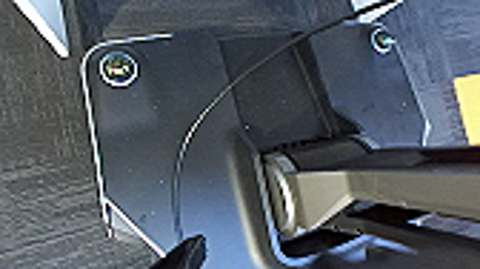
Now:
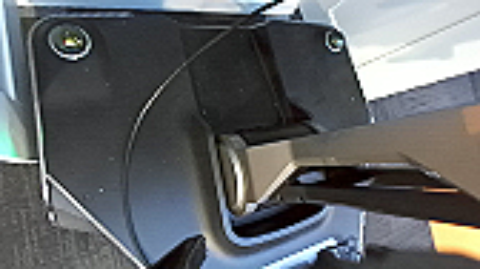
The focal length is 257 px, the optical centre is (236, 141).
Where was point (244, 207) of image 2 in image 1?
[293, 230]
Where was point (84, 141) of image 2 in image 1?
[136, 165]
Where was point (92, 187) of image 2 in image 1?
[146, 209]
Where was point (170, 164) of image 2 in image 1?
[216, 184]
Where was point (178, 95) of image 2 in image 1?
[221, 113]
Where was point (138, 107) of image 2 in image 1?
[184, 130]
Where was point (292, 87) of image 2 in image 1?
[337, 95]
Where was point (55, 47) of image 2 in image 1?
[106, 75]
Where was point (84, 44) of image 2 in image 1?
[131, 70]
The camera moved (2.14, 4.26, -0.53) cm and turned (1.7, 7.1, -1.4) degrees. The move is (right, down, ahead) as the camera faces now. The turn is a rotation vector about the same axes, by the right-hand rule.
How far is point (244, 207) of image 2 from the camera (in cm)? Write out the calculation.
Match in image 1: (293, 230)
Lens distortion: small
With the camera's turn undone = (293, 230) rotated by (-1.7, -7.1, 1.4) degrees = (258, 238)
Disparity in y = 238 - 207 = 31 px
Pixels from centre = 238 - 141 = 97 px
Depth = (focal length * move down - pixels from centre * move ahead) / disparity = (257 * 4.26 - 97 * (-0.53)) / 31 = (1094.82 - (-51.41)) / 31 = 1146.23 / 31 = 37.0 cm
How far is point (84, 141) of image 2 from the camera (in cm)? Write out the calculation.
Match in image 1: (136, 165)
Lens distortion: small
With the camera's turn undone = (136, 165) rotated by (-1.7, -7.1, 1.4) degrees = (96, 171)
Disparity in y = 171 - 141 = 30 px
Pixels from centre = 171 - 141 = 30 px
Depth = (focal length * move down - pixels from centre * move ahead) / disparity = (257 * 4.26 - 30 * (-0.53)) / 30 = (1094.82 - (-15.9)) / 30 = 1110.72 / 30 = 37.0 cm
